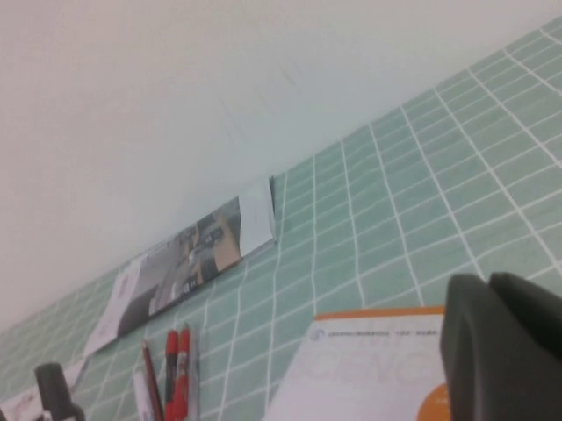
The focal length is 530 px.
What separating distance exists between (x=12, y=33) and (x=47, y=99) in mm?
97

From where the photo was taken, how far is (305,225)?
624mm

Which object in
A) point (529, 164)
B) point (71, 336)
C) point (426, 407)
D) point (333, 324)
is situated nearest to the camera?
point (426, 407)

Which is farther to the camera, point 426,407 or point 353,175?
point 353,175

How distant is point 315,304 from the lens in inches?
19.24

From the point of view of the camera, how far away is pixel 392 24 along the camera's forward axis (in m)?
0.687

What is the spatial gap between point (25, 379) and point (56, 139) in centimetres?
35.2

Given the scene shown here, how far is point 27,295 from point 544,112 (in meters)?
0.882

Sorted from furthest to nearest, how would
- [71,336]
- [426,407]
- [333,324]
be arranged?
[71,336], [333,324], [426,407]

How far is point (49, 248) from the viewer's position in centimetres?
91.6

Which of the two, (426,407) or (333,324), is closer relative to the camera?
(426,407)

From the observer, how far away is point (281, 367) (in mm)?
448

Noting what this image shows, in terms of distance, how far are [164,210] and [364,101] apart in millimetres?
358

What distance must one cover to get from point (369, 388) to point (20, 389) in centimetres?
58.3

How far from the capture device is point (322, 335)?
421mm

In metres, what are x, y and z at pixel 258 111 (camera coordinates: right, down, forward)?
(-0.022, -0.151, 0.759)

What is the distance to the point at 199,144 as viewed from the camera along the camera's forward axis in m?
0.792

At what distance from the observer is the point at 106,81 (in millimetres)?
752

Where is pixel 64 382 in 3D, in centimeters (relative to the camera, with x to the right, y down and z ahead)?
(-15.1, 12.0, 38.6)

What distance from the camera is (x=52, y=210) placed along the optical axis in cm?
87.4

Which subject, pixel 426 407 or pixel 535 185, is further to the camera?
pixel 535 185

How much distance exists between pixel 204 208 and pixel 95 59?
269 millimetres

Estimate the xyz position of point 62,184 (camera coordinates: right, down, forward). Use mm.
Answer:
(-335, -51, 846)
